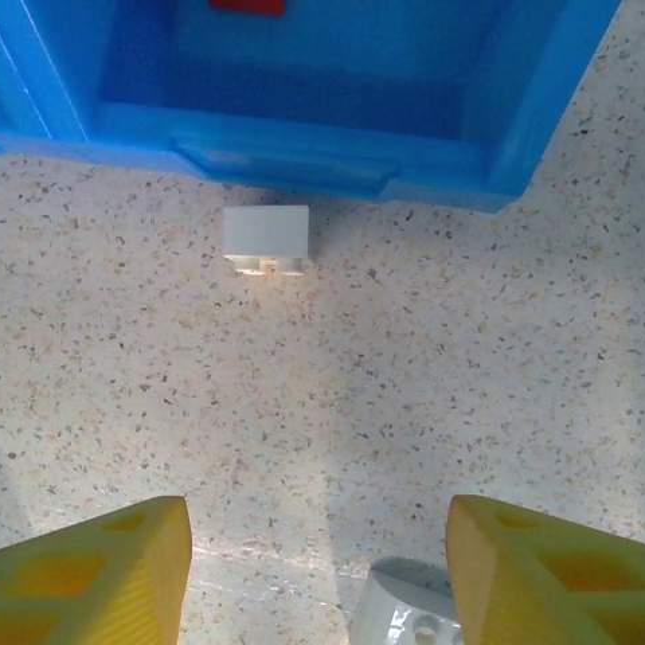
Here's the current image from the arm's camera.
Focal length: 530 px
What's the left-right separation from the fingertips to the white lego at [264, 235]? left: 1.9 centimetres
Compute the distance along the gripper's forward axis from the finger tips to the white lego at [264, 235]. ~12.0 centimetres
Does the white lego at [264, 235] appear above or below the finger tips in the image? above
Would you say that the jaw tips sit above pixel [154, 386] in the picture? no
